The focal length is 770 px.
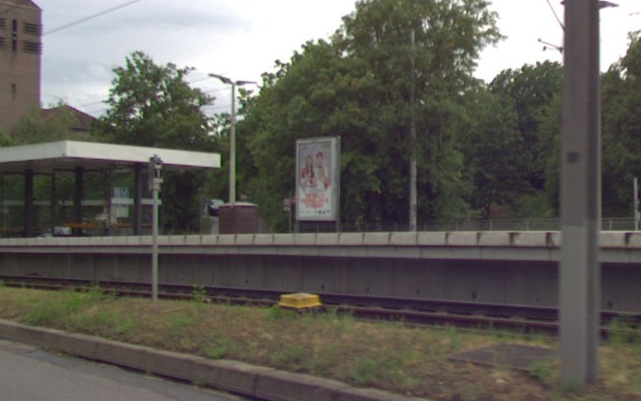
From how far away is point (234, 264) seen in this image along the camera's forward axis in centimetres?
1678

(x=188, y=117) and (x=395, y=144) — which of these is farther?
(x=188, y=117)

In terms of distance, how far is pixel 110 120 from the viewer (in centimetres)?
6680

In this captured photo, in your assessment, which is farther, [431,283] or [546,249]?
[431,283]

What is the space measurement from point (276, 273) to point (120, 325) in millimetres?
6309

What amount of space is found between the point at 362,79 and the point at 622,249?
30.2m

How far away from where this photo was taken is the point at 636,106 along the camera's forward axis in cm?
5356

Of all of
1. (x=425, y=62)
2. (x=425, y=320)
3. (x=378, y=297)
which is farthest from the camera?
(x=425, y=62)

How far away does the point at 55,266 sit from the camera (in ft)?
75.3

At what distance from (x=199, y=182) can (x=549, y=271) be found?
54.4m

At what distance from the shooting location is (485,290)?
38.9 feet

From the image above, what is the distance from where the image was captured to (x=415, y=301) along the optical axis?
13.1 m

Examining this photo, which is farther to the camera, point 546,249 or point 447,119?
point 447,119

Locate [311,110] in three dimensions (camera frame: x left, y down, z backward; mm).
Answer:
(363, -4654, -41258)

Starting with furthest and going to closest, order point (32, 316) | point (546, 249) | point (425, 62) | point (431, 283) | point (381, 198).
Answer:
1. point (381, 198)
2. point (425, 62)
3. point (431, 283)
4. point (32, 316)
5. point (546, 249)

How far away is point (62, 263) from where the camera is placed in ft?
74.6

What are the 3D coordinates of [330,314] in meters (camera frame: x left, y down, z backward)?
(-0.15, 1.42, -9.93)

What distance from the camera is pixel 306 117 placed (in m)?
40.7

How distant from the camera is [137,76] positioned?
6916cm

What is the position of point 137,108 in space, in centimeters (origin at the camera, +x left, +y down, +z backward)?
(1501, -749, -6756)

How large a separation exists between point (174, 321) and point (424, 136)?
33.4 m

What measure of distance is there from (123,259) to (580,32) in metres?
16.7

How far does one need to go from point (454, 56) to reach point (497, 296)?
1155 inches
